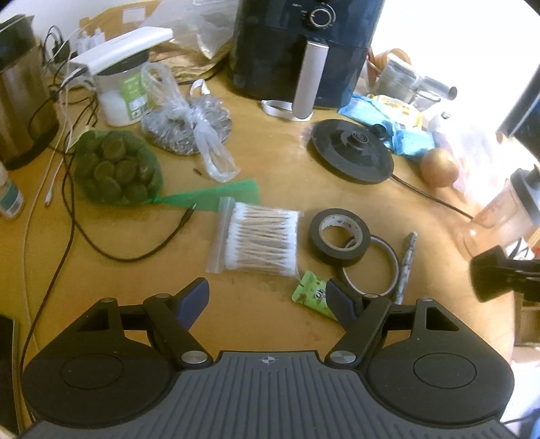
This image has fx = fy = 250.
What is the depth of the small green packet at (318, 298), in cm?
25.8
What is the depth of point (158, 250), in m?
0.26
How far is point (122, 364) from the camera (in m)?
0.05
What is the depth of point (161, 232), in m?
0.27
